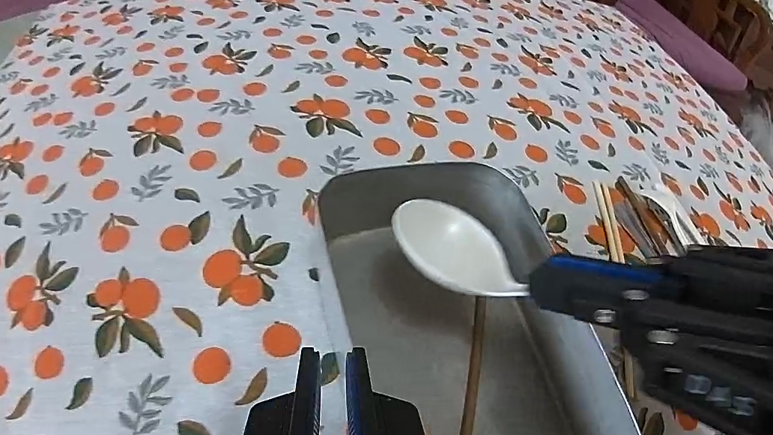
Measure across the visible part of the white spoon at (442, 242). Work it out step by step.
True size ≈ 7.1 cm
Edges: (394, 210), (522, 296)
Size in pixels = √((522 - 394)² + (296 - 210)²) = 154 px
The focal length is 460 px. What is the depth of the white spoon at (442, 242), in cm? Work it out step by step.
Distance = focal length × true size / size in pixels = 460 × 7.1 / 154 = 21.2 cm
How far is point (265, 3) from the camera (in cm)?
51.3
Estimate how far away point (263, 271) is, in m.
0.274
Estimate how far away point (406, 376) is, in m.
0.237
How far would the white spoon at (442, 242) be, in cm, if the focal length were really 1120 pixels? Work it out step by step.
Distance = focal length × true size / size in pixels = 1120 × 7.1 / 154 = 51.6 cm
